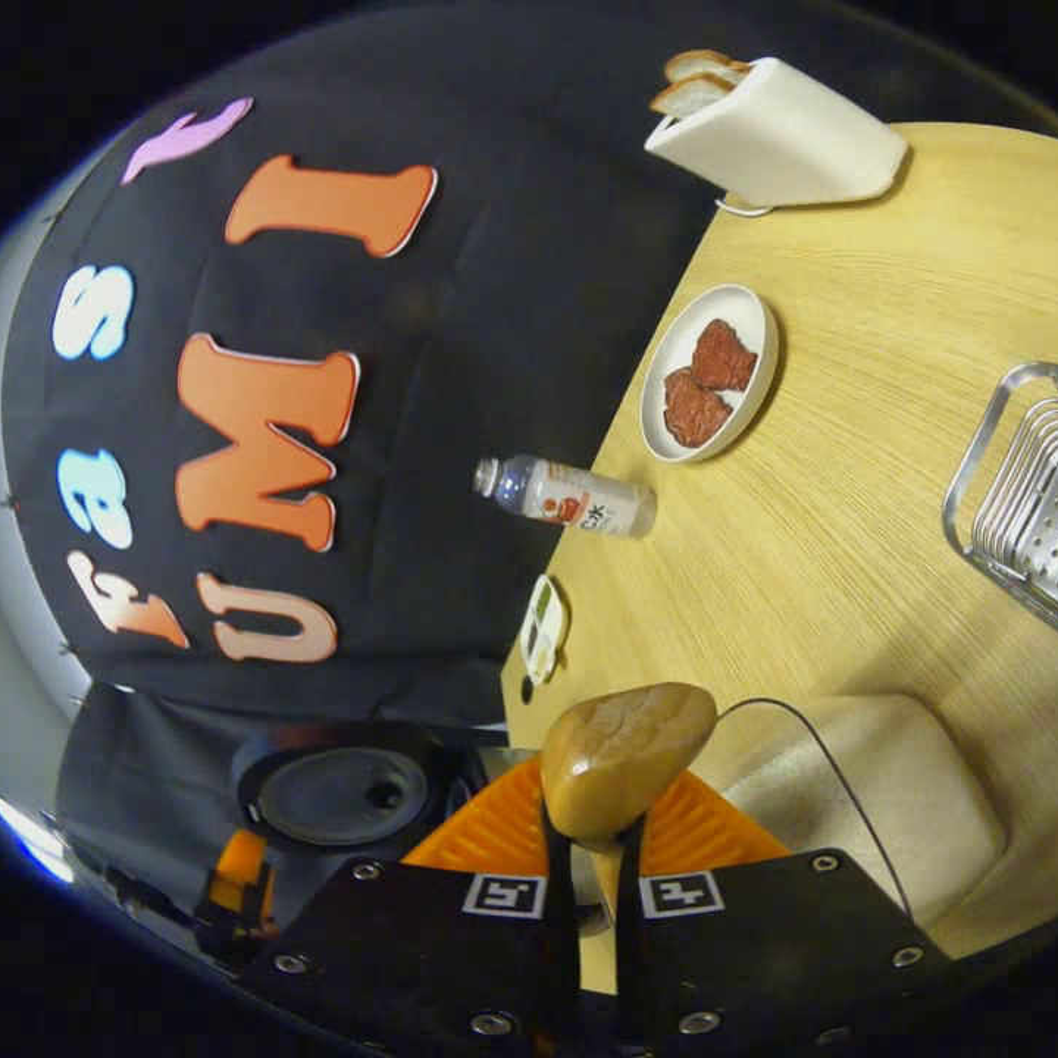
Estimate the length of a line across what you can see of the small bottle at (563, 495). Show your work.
Real size ≈ 19.6 cm
Edges: (473, 471), (652, 520)
Size in pixels = √((652 − 473)² + (520 − 471)²) = 186 px
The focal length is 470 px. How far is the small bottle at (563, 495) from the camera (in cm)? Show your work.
Depth = focal length × real size / size in pixels = 470 × 19.6 / 186 = 49.5 cm
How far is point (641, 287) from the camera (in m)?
0.584
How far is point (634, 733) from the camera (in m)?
0.089
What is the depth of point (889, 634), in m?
0.232
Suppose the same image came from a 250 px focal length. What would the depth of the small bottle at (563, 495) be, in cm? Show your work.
Depth = focal length × real size / size in pixels = 250 × 19.6 / 186 = 26.3 cm
